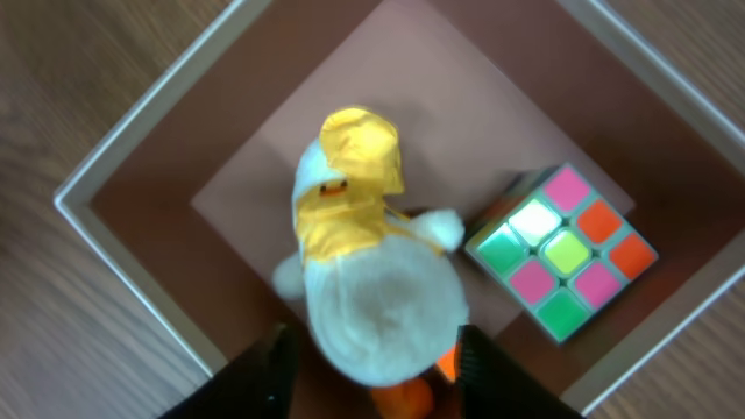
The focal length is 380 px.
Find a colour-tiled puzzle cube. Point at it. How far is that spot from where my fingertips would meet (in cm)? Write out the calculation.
Where the fingertips would meet: at (368, 346), depth ≈ 9.5 cm
Colour-tiled puzzle cube: at (560, 249), depth ≈ 16.2 cm
Forward = object depth - fingertip depth = 16.2 - 9.5 = 6.7 cm
Right of the fingertips ≈ 8.3 cm
Down from the fingertips ≈ -1.7 cm
Straight-line distance = √(forward² + right² + down²) = √(6.7² + 8.3² + (-1.7)²) = 10.8 cm
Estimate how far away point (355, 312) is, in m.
0.145
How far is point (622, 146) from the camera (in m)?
0.180
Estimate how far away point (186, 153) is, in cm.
19.0
